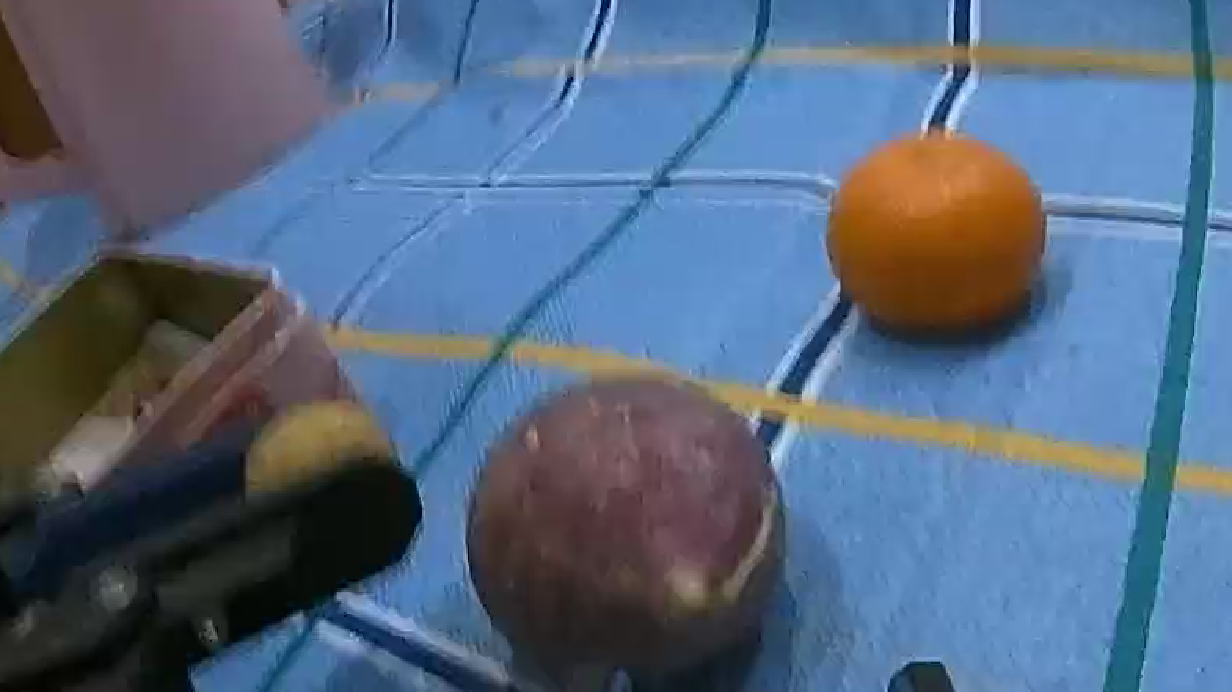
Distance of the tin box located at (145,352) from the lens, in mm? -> approx. 295 mm
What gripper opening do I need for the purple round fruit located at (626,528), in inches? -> approx. 1.9 in
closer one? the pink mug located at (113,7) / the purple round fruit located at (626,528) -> the purple round fruit
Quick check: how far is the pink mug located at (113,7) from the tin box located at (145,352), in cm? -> approx. 19.4 cm
